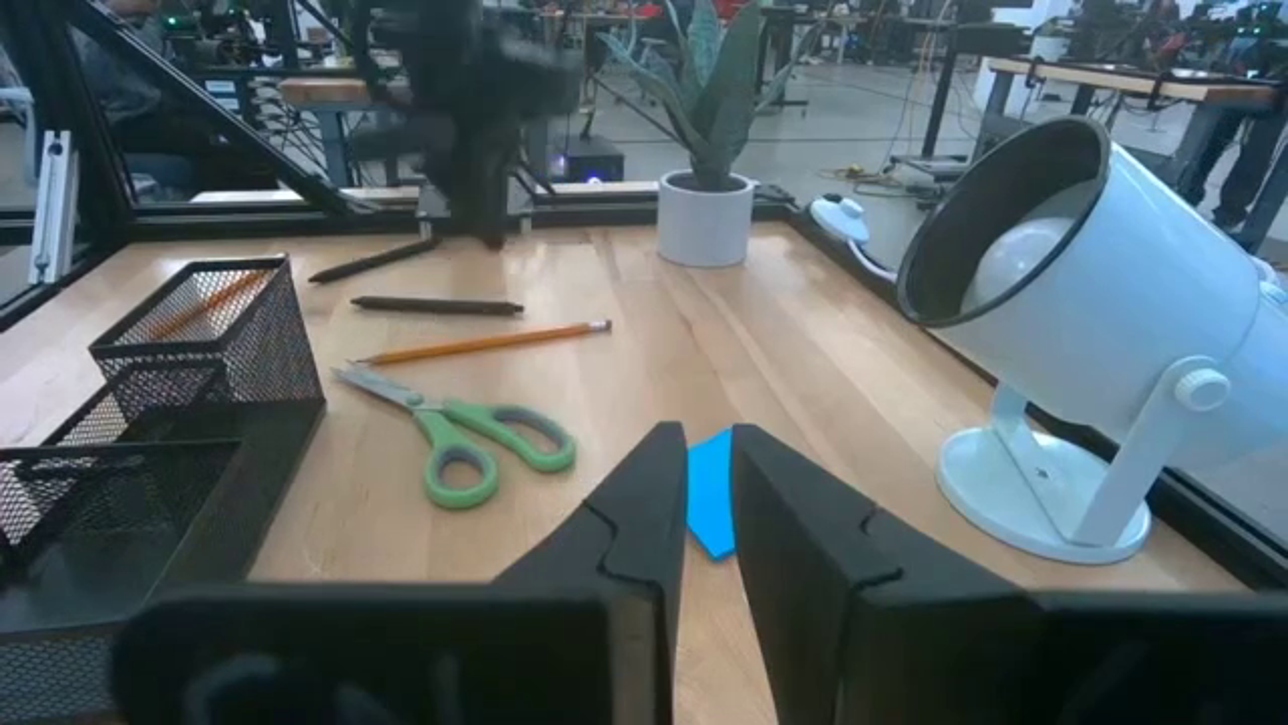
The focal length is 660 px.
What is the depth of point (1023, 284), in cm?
25.2
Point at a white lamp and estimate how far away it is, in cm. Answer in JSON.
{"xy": [1089, 345], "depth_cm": 26.1}
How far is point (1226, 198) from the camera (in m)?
2.944
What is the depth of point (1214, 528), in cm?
32.5
